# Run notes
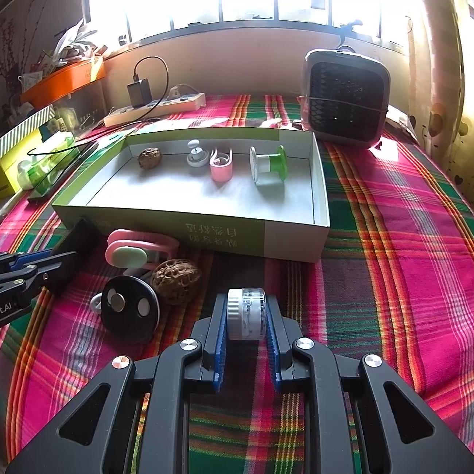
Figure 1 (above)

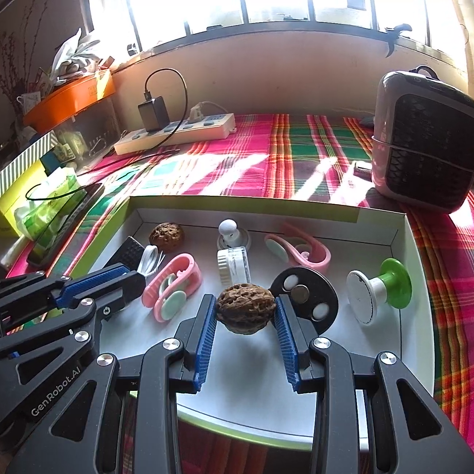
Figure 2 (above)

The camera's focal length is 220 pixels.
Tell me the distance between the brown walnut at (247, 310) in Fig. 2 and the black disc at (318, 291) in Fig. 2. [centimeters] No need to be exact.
4 centimetres
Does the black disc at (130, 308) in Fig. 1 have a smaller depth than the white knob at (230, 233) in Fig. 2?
Yep
